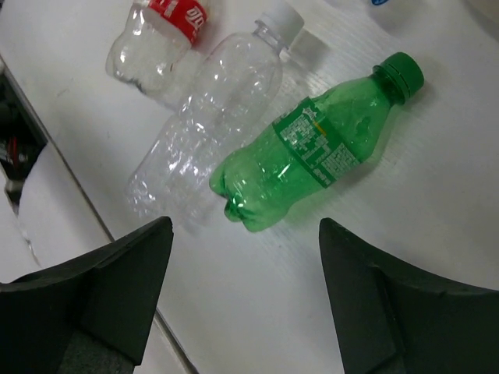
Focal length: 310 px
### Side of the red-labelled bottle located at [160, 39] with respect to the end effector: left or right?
left

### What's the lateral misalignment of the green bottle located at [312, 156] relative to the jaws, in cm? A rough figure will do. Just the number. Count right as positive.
4

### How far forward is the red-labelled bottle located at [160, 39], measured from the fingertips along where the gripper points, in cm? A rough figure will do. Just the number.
20

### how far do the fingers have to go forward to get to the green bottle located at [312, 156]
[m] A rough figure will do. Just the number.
0.06

